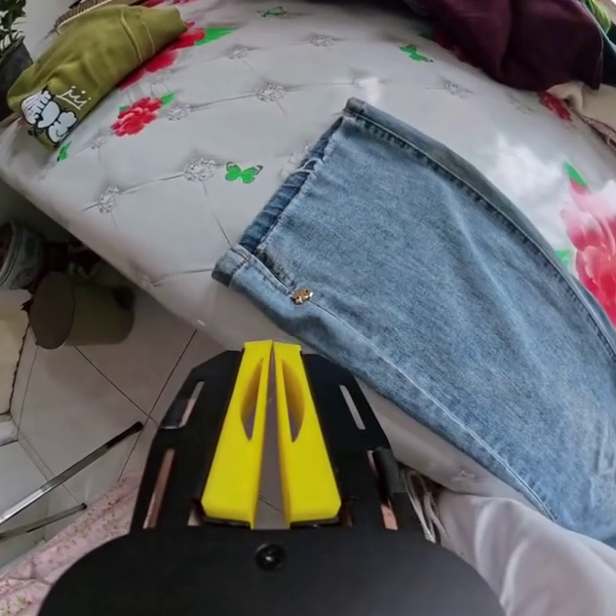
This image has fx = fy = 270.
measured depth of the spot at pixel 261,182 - 242 millimeters
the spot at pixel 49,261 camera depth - 753 millimeters
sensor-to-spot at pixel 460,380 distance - 208 millimeters
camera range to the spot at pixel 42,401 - 980 millimeters
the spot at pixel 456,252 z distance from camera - 225 millimeters
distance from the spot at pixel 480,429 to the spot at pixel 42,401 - 1823 millimeters
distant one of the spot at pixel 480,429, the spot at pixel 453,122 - the spot at pixel 453,122
